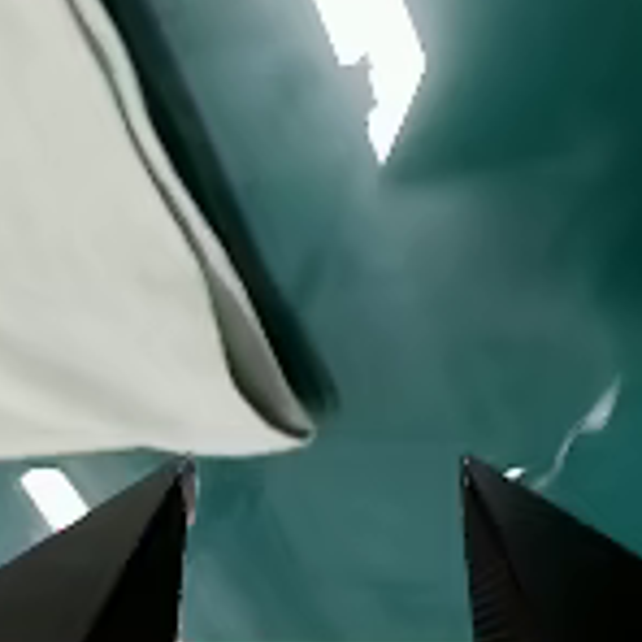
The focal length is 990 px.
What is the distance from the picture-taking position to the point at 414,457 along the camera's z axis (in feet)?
0.82

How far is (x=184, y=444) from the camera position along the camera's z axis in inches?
10.35

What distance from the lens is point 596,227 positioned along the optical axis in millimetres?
196

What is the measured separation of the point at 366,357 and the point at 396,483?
0.04 m

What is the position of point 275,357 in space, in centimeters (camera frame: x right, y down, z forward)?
(-1.1, 0.9, 24.3)

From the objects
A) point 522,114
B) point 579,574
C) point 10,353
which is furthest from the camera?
point 10,353

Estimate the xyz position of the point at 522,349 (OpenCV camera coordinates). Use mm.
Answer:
(44, 6, 219)

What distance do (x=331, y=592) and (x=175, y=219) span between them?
0.13m

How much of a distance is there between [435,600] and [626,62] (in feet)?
0.53

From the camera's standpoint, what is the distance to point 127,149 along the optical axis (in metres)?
0.21

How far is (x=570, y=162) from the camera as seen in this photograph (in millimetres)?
190

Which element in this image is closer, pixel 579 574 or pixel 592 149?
pixel 579 574

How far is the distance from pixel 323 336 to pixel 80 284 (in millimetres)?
61

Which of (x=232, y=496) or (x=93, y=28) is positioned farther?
(x=232, y=496)

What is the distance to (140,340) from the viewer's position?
0.802 feet

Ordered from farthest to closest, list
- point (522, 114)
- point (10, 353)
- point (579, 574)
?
point (10, 353), point (522, 114), point (579, 574)

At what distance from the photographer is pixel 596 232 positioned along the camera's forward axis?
197 millimetres

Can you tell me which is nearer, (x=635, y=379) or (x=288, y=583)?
(x=635, y=379)

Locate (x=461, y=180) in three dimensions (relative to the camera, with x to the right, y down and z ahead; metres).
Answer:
(0.028, -0.028, 0.199)

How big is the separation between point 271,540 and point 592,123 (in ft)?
0.51

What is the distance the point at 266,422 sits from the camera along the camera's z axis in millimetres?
249

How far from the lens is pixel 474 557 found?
0.16m

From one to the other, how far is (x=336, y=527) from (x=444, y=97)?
132 millimetres
